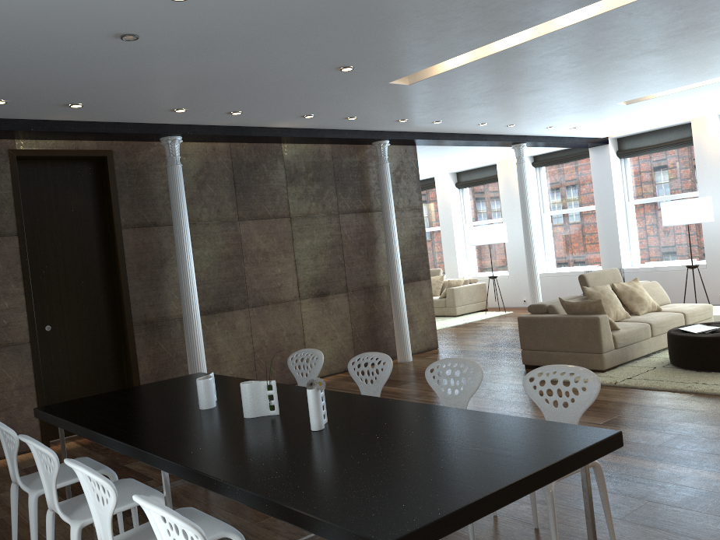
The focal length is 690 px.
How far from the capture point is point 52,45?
4.25 m

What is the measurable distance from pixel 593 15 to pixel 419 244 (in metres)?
5.02

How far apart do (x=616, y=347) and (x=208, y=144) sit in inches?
192

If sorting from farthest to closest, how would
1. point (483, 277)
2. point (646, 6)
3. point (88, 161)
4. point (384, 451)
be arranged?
point (483, 277), point (88, 161), point (646, 6), point (384, 451)

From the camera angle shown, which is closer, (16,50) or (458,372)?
(16,50)

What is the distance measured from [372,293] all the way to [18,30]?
5.84 meters

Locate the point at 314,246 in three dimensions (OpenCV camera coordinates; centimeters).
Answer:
(-57, -29, 853)

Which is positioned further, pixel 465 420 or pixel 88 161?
pixel 88 161

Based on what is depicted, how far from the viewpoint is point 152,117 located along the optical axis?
652 centimetres

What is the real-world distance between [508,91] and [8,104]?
4.77 m

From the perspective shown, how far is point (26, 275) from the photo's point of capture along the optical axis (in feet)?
20.9

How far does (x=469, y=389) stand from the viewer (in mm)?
3812

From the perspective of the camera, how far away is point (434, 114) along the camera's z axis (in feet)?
26.6

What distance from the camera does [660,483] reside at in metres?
3.98

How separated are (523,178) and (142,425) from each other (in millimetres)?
8473

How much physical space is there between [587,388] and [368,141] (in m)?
6.07

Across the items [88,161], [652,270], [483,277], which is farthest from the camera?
[483,277]

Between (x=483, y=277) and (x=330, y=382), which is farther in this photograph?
(x=483, y=277)

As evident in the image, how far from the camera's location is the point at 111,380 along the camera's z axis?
707cm

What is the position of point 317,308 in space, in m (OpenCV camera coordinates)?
(-0.53, 0.47, 8.51)

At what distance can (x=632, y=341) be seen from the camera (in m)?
7.32

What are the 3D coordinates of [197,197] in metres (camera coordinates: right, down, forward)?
(-1.79, -0.80, 7.54)

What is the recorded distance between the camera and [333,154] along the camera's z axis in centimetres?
880
